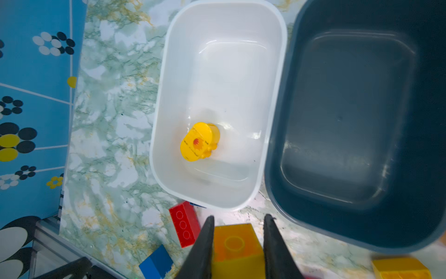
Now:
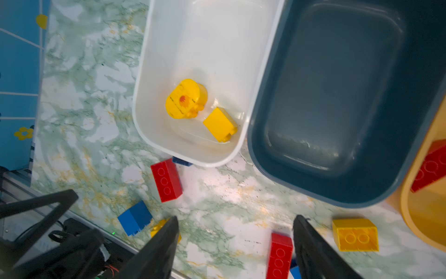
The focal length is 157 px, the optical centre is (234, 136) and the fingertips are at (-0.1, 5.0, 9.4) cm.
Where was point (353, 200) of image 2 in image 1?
[393, 243]
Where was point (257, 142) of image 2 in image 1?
[274, 177]
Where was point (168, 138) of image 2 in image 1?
[184, 182]
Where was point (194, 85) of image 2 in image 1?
[206, 128]
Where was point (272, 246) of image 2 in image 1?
out of view
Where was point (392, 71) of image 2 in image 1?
[411, 91]
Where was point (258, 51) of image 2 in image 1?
[266, 87]
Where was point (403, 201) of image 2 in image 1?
out of view
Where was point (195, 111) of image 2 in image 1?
[209, 151]
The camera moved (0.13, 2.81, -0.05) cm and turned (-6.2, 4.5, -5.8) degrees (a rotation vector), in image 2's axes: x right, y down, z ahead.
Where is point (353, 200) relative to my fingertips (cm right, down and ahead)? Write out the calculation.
Same point in image 1: (393, 243)
Lens distortion: small
Corrected for the turn = (393, 243) rotated by (6.2, -4.5, 5.8) degrees = (352, 226)
Shift in y = 226 - 200 = 26 px
Pixels from centre = 226 - 136 = 90 px
Depth = (focal length · move down - pixels from centre · move ahead) / shift = (157 · 2.81 - 90 · (-0.05)) / 26 = (441.17 - (-4.5)) / 26 = 445.67 / 26 = 17.1 cm
Right of the camera ≈ 12.9 cm
Down from the camera ≈ 6.7 cm
Offset = (right, down, depth) - fingertips = (12.9, 6.7, 17.1) - (-0.1, 5.0, 9.4) = (13.0, 1.7, 7.7) cm
Between the fingers? no
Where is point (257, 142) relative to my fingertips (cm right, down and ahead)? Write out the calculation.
Same point in image 1: (274, 177)
Lens distortion: small, but non-square pixels can throw off triangulation
Depth ≈ 21.9 cm
Right of the camera = (x - centre x) · depth / focal length = (257 - 234) · 21.9 / 157 = 3.2 cm
Down from the camera = (y - centre y) · depth / focal length = (142 - 136) · 21.9 / 157 = 0.8 cm
Offset = (right, down, depth) - fingertips = (3.2, 0.8, 21.9) - (-0.1, 5.0, 9.4) = (3.3, -4.2, 12.5) cm
Between the fingers? no
